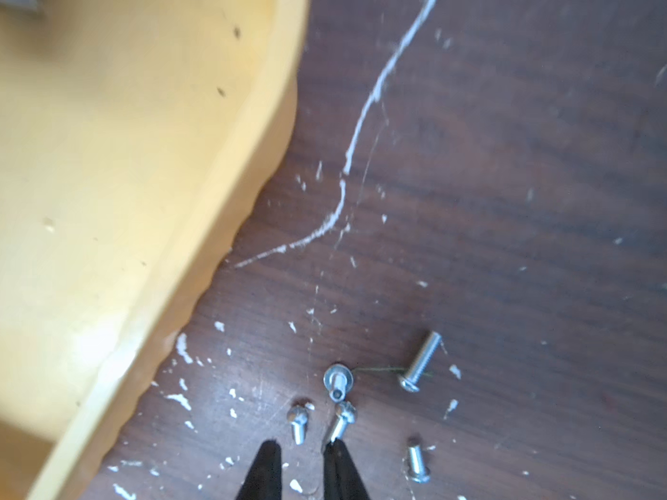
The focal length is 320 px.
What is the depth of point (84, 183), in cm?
13.4
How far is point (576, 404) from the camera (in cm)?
12.4
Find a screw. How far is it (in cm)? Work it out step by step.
Location: (406, 378)
Endpoints: (405, 390), (431, 331)
Apparent size = sqrt((431 - 405)**2 + (390 - 331)**2) = 64 px
Actual size ~ 2.3 cm
Distance from the camera = focal length * actual size / apparent size = 320 * 2.3 / 64 = 11.5 cm
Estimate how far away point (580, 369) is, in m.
0.122
